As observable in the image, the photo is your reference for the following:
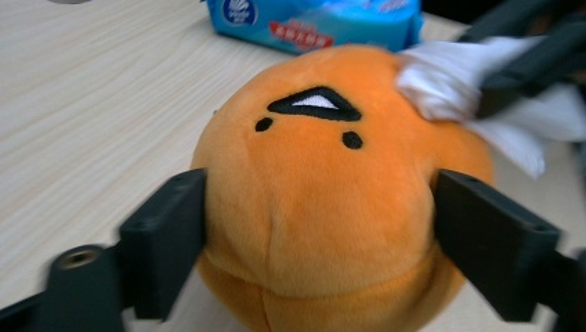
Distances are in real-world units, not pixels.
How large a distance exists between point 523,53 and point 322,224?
0.294 ft

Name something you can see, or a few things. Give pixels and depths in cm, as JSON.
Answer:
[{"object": "plush toy", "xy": [318, 172], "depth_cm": 7.6}]

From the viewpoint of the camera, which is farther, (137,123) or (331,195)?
(137,123)

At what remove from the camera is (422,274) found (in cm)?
7.9

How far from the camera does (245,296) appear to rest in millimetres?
81

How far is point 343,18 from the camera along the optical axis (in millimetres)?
253

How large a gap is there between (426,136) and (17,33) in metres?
0.354

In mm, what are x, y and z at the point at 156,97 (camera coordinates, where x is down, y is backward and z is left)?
(-54, -233, 106)

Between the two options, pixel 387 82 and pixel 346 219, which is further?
pixel 387 82

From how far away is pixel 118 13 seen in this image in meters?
0.312

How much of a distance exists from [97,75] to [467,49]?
263mm

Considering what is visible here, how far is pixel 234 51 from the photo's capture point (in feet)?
0.946

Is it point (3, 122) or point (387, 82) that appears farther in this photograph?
point (3, 122)

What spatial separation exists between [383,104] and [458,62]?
0.037 meters

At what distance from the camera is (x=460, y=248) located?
0.077 m

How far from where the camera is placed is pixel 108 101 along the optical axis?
0.224 m

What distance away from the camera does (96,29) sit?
286mm

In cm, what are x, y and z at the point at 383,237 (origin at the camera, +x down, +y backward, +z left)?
(1.7, -7.1, -2.1)
